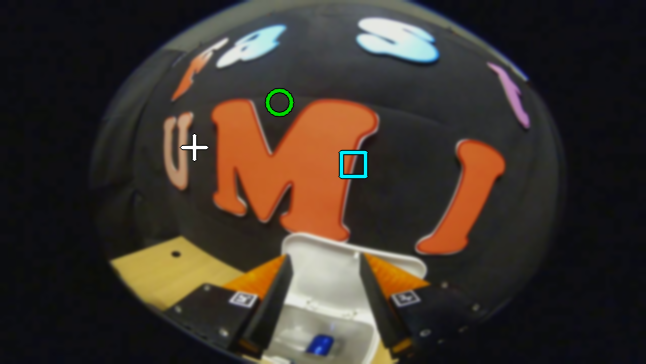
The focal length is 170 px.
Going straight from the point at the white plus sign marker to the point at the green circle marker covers 27.6 cm.
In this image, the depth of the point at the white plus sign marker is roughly 31.1 cm.
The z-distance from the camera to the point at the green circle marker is 24.5 cm.
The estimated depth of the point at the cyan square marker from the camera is 24.3 cm.
